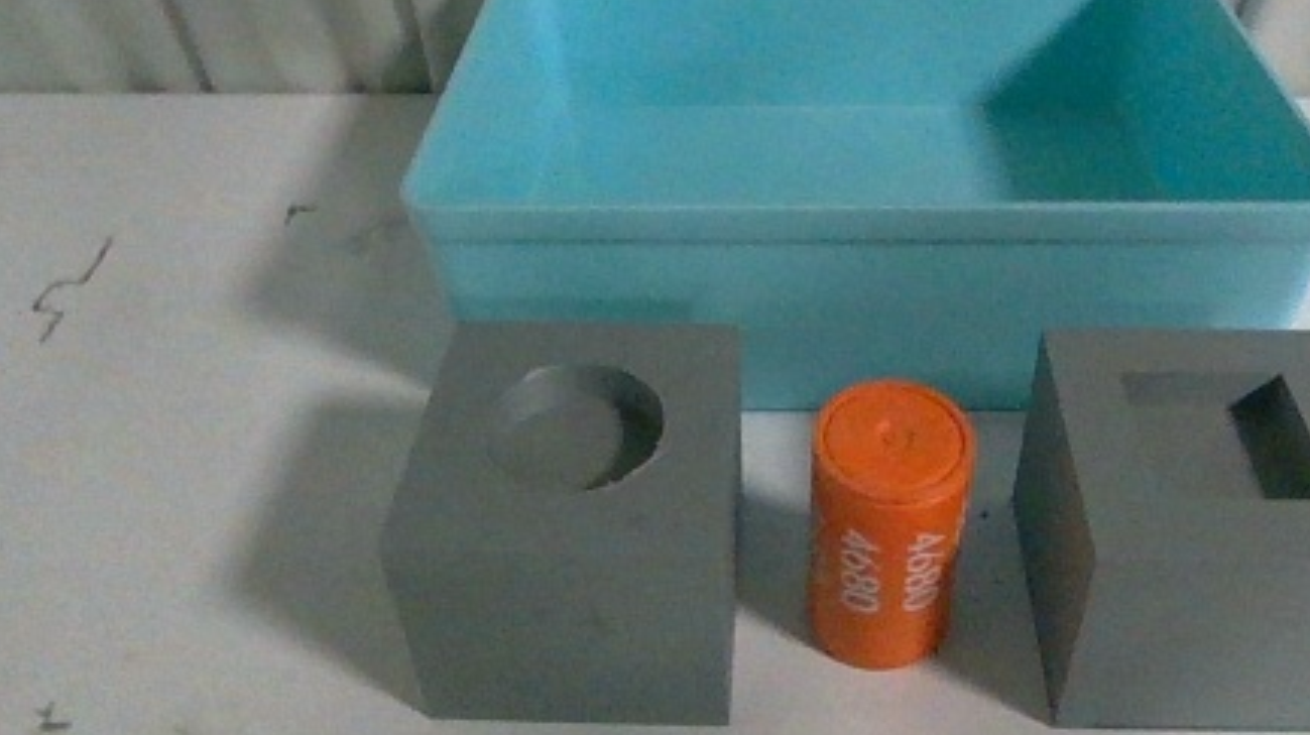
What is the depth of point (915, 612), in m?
0.358
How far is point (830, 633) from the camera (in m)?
0.366
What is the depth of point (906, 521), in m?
0.332
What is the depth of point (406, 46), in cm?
63.5
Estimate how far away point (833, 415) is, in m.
0.343
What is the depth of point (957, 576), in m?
0.360
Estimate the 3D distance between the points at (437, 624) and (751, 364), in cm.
12.6
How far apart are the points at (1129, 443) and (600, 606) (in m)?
0.160
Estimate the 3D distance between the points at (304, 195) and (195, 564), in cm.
21.6
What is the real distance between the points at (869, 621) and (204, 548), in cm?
24.4
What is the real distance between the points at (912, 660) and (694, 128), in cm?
32.5
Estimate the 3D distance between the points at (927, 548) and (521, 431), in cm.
12.2
